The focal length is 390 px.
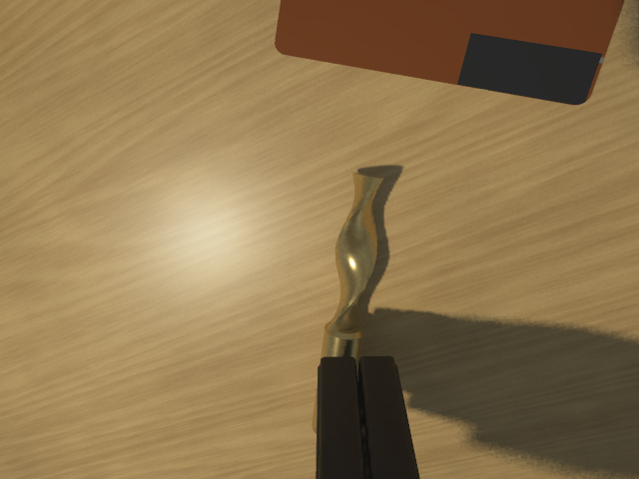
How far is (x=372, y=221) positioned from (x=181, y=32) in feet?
0.264

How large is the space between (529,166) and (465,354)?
6.0cm

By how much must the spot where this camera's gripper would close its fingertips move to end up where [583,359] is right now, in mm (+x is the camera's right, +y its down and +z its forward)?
(69, -6, 5)

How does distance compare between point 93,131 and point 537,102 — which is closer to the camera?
point 537,102

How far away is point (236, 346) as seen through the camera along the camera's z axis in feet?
0.453

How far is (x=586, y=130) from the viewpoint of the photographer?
10.4 centimetres

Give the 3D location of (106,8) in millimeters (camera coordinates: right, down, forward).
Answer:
(-65, -71, 119)

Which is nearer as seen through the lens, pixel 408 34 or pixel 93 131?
pixel 408 34

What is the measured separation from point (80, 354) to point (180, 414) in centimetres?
4.5

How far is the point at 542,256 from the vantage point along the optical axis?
4.44 inches

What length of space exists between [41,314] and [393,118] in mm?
149

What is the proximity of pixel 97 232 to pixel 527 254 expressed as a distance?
0.463 ft

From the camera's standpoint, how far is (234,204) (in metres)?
0.126

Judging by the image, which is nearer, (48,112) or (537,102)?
(537,102)

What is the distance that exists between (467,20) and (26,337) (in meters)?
0.190

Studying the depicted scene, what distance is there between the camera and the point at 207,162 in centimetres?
12.5

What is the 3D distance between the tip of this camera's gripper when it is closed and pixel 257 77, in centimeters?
9.5

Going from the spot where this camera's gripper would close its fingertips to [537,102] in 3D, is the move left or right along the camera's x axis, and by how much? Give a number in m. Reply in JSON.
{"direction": "right", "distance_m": 0.048}

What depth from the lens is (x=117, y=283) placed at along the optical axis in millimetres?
141

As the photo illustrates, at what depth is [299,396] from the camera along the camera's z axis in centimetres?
13.8

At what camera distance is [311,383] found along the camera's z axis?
136 millimetres

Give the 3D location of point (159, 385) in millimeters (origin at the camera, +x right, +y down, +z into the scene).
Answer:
(-61, 55, 148)

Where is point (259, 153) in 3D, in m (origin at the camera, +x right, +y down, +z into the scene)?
(-0.019, -0.027, 0.121)

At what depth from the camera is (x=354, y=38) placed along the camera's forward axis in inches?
4.25
